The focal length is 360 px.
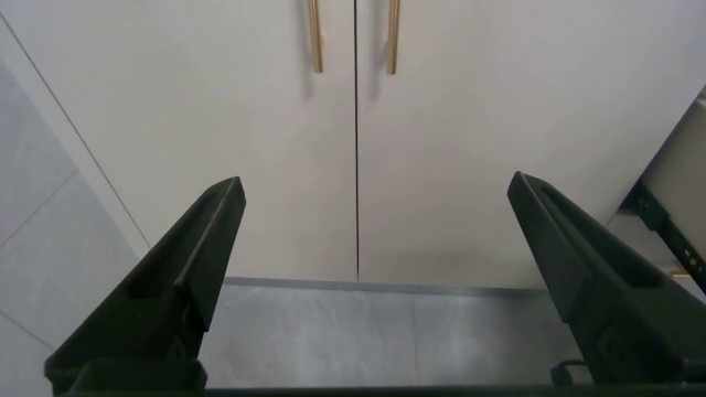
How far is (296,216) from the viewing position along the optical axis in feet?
1.914

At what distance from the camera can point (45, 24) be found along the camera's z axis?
37.3 cm

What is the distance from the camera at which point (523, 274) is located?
0.690 meters

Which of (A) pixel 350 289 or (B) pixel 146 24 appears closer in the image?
(B) pixel 146 24

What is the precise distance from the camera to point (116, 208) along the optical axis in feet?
1.906

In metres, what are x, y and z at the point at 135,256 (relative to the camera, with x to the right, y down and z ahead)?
(-0.414, 0.108, 0.678)

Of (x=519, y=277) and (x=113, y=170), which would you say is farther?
(x=519, y=277)

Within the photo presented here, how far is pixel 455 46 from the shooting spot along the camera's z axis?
37.5 centimetres

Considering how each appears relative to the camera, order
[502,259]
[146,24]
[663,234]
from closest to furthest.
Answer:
[146,24]
[663,234]
[502,259]

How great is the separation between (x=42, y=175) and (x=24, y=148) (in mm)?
42

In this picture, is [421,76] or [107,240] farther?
[107,240]

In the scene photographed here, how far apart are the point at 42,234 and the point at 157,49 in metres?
0.303

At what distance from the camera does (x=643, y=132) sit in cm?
44.2

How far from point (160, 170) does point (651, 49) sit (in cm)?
62.4

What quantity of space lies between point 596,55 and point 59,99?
628mm

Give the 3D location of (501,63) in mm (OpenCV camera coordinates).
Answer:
(164, -149, 386)

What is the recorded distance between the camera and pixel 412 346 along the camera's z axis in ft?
2.447

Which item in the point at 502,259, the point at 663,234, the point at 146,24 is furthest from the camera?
the point at 502,259

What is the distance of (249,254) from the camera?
0.666 m

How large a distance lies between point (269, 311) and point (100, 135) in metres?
0.503

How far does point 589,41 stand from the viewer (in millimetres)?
365

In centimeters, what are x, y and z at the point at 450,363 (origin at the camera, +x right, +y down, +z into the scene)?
(20.4, 33.3, 72.2)

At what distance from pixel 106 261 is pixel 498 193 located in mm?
646
